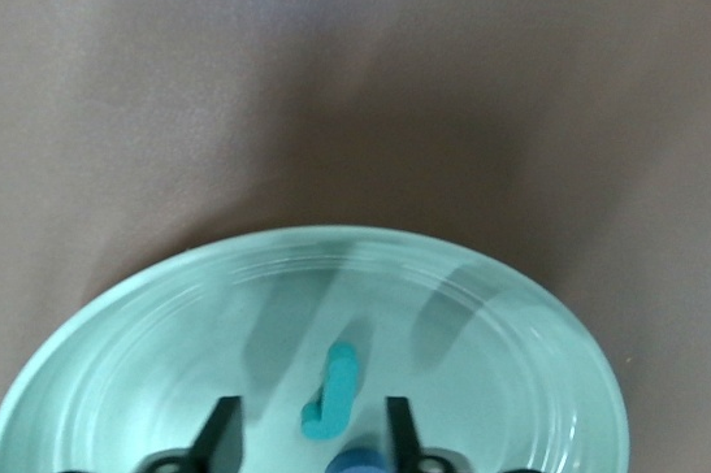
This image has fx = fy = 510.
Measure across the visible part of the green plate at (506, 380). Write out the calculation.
Real size ≈ 16.6 cm
Edges: (14, 382), (615, 382)
Size in the image = 615 − 14 = 601 px
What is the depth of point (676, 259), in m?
0.167
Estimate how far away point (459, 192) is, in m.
0.150
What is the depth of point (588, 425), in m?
0.160
